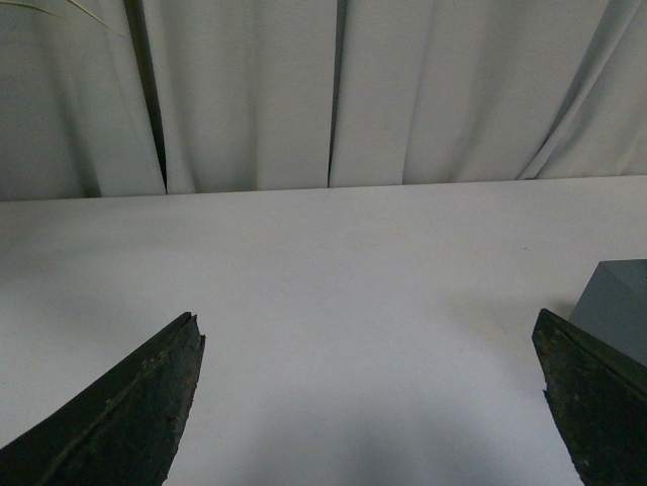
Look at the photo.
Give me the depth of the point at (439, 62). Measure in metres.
about 0.478 metres
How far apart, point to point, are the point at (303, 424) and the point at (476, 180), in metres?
about 0.465 metres
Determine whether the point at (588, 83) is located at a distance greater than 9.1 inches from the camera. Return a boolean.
true
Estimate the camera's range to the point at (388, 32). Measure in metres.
about 0.434 metres
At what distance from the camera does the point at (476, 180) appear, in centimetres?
about 60.6 centimetres
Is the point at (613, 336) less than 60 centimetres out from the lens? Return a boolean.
true
